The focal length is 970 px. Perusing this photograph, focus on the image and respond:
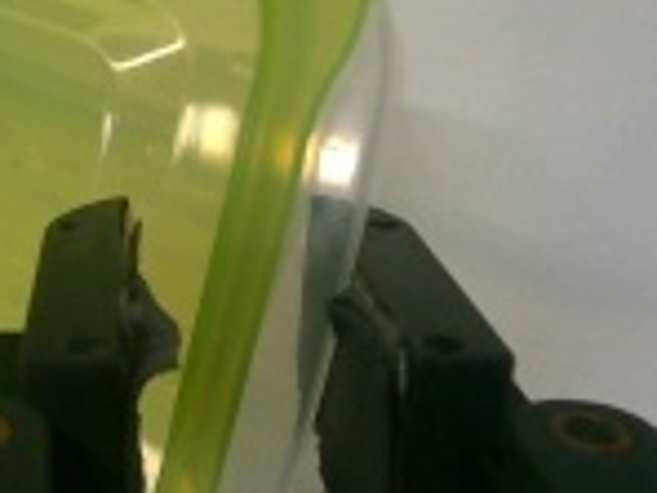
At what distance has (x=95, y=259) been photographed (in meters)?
0.086

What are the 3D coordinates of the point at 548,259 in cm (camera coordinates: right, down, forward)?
(3.1, 0.2, 14.9)

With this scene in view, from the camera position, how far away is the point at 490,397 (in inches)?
2.99

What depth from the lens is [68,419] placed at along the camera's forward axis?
0.071 metres

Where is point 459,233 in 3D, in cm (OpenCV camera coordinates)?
(1.9, -0.2, 15.5)

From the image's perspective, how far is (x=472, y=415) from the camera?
76 millimetres

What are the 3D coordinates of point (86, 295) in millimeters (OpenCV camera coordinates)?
(-20, 4, 80)

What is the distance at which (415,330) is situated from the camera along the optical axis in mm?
78

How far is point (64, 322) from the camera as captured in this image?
0.075 m

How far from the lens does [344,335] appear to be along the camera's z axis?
0.089 metres

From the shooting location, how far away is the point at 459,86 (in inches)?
6.29

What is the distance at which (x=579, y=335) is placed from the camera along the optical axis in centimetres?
14.6

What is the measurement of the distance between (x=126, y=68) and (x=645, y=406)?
0.277 ft

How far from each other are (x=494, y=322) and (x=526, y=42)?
44 millimetres
